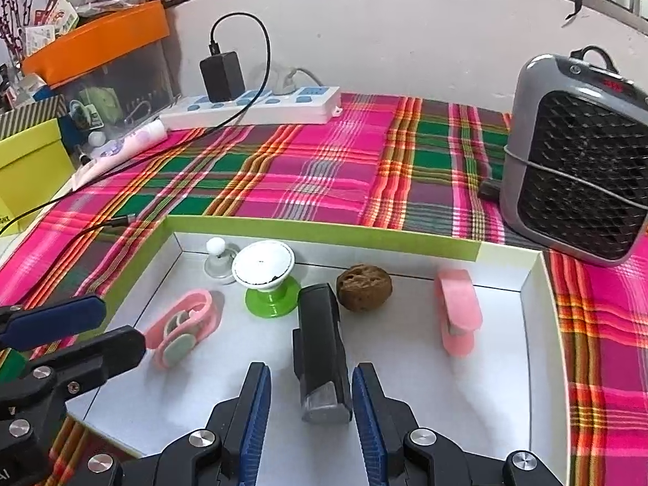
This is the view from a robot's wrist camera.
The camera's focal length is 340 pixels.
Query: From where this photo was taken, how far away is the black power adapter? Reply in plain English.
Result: From the viewpoint of this photo, the black power adapter is 37 centimetres away.
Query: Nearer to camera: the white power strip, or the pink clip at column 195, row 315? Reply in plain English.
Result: Looking at the white power strip and the pink clip at column 195, row 315, the camera sits closer to the pink clip.
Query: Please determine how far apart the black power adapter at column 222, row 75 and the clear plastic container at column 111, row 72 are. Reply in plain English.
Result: Between the black power adapter at column 222, row 75 and the clear plastic container at column 111, row 72, the distance is 21 centimetres.
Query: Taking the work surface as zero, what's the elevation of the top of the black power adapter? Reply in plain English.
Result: The top of the black power adapter is 9 centimetres above the work surface.
